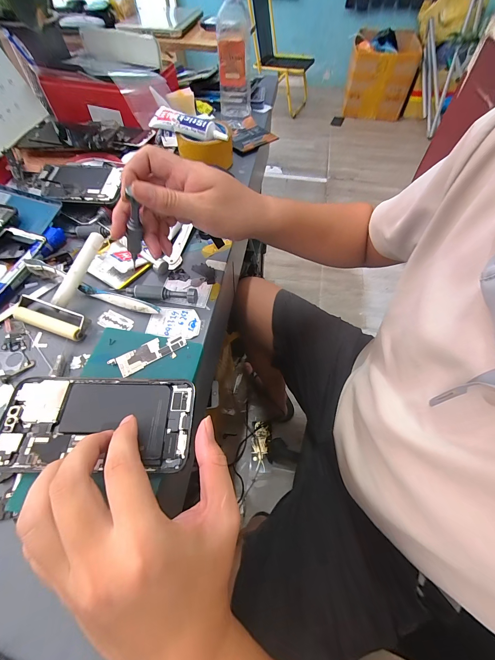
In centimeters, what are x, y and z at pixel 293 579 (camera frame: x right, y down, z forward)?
(6.0, 32.4, 34.9)

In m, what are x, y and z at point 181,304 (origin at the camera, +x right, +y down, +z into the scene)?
(-0.079, -0.030, 0.324)

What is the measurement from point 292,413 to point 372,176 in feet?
5.337

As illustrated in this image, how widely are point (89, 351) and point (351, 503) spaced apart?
39.9 centimetres

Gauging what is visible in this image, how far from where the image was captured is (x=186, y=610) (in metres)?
0.155

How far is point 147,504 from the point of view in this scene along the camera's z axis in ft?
0.522

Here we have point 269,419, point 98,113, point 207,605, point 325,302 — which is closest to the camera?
point 207,605

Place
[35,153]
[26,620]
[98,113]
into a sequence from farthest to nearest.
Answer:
1. [98,113]
2. [35,153]
3. [26,620]

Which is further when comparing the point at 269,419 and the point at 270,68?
the point at 270,68

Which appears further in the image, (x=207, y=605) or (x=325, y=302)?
(x=325, y=302)

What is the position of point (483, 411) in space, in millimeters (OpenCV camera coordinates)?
(170, 59, 194)

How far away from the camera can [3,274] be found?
0.333m

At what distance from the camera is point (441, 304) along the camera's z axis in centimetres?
24.6

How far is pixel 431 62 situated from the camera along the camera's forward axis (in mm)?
1864

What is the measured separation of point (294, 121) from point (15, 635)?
2870 mm

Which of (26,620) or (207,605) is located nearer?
(207,605)

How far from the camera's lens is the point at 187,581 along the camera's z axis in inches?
6.20

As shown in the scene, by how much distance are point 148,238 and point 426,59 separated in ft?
8.936

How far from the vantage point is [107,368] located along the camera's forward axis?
261mm

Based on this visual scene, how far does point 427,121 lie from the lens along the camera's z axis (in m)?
1.951

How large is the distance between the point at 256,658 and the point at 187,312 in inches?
11.10

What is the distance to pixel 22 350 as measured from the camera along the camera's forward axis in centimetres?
28.7

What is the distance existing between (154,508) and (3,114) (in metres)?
0.642
